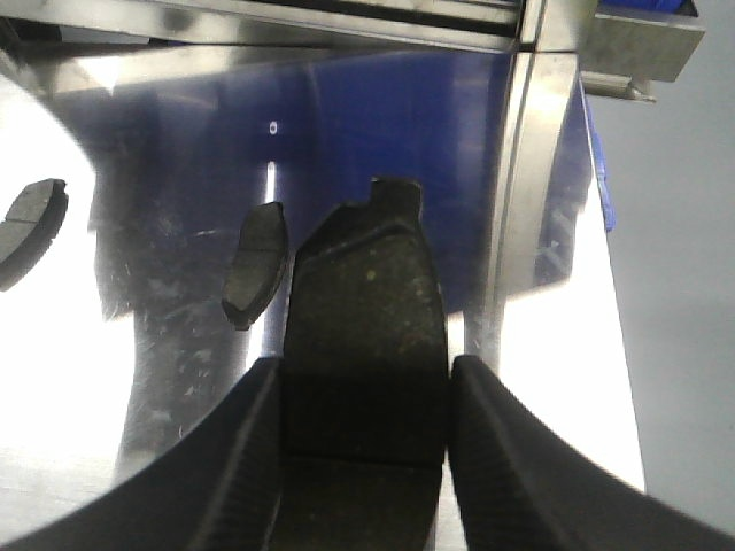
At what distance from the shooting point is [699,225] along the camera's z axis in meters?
1.34

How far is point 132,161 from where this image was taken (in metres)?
0.51

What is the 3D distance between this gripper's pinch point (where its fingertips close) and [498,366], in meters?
0.27

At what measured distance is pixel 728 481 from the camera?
1065 mm

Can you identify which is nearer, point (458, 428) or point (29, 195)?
point (458, 428)

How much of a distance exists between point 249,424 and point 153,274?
1.208 ft

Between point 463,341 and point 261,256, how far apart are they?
162 millimetres

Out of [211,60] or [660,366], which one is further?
[660,366]

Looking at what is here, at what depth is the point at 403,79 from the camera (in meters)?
0.57

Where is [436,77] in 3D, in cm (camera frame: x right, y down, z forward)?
(6.9, -18.0, 57.2)

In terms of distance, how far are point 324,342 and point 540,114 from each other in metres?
0.47

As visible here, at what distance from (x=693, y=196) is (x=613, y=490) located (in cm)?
151.9

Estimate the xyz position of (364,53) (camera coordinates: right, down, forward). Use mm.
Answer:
(-4, -215, 602)

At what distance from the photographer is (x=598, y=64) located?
2.159 feet

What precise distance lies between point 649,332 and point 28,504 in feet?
3.83

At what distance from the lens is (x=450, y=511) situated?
1.058 ft

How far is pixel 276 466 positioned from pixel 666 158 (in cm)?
155.3

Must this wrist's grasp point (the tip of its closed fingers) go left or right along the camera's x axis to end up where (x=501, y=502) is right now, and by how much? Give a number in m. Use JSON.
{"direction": "right", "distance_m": 0.020}

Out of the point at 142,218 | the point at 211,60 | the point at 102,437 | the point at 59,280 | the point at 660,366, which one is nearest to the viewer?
the point at 102,437

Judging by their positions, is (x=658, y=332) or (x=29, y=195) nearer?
(x=29, y=195)

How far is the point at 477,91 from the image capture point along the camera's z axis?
55.6 centimetres

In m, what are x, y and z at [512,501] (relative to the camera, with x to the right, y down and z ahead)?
(0.020, 0.034, 0.080)

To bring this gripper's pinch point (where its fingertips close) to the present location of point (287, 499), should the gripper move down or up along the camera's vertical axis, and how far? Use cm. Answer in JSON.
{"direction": "down", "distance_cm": 2.0}

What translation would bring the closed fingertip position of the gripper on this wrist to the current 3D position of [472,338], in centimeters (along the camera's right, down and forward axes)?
(7.2, 2.7, 26.9)

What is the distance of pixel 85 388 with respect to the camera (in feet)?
1.23

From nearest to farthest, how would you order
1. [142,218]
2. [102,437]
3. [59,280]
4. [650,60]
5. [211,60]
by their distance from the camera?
[102,437] < [59,280] < [142,218] < [211,60] < [650,60]

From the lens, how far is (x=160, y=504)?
0.219ft
